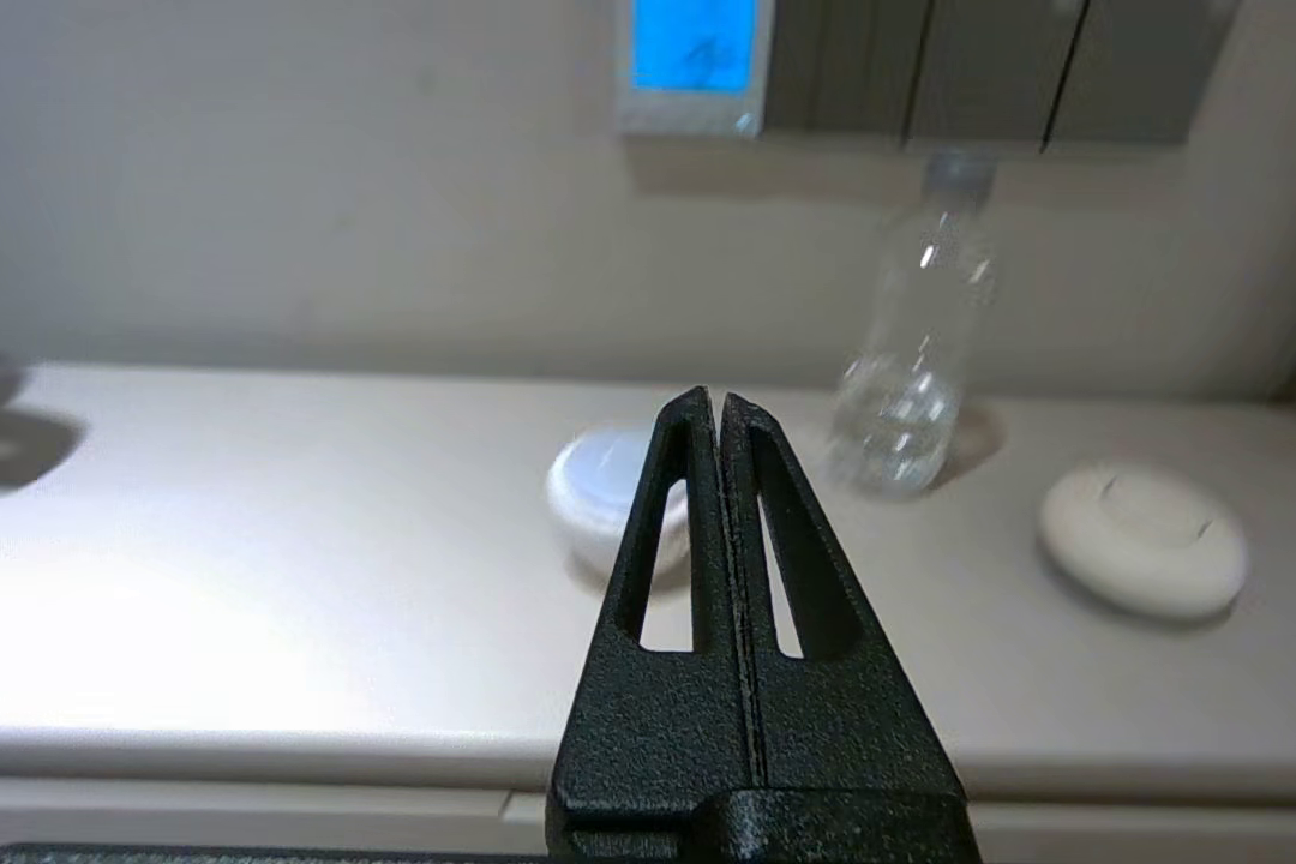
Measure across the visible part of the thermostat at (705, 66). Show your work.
True size ≈ 8.4 cm
Edges: (618, 65), (767, 68)
Apparent size = √((767 - 618)² + (68 - 65)²) = 149 px
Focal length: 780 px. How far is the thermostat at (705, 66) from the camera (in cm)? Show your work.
Depth = focal length × true size / apparent size = 780 × 8.4 / 149 = 44.0 cm
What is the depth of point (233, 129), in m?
0.48
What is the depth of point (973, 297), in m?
0.41
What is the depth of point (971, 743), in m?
0.34
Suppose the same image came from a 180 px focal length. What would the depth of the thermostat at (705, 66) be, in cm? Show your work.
Depth = focal length × true size / apparent size = 180 × 8.4 / 149 = 10.1 cm
